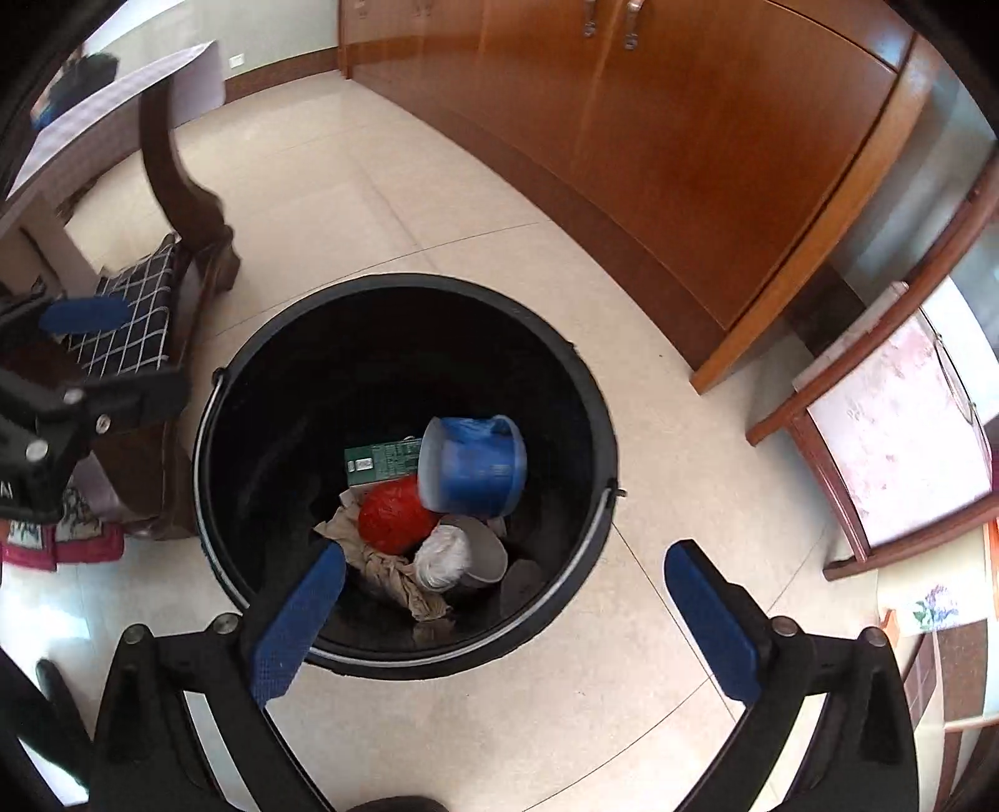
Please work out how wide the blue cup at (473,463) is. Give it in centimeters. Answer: 7.8 cm.
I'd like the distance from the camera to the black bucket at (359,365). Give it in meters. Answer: 0.289 m.
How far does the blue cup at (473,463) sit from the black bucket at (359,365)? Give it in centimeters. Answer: 12.3 cm.
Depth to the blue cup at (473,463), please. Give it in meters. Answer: 0.266 m.
